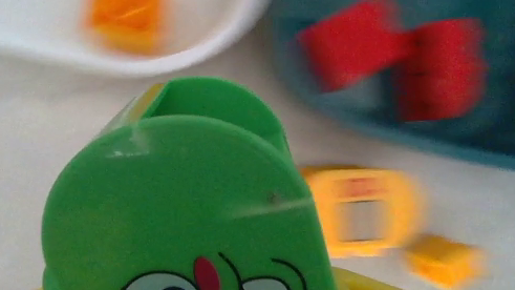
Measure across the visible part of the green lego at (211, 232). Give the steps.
Real size ≈ 3.6 cm
Opposite edges: (42, 232), (320, 232)
Size in pixels = 320 - 42 = 278 px
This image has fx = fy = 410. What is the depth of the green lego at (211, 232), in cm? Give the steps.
Depth = focal length * real size / size in pixels = 410 * 3.6 / 278 = 5.3 cm
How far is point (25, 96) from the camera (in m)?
0.208
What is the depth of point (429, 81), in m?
0.205
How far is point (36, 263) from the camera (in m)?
0.207
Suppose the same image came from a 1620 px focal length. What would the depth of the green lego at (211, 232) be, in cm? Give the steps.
Depth = focal length * real size / size in pixels = 1620 * 3.6 / 278 = 21.0 cm
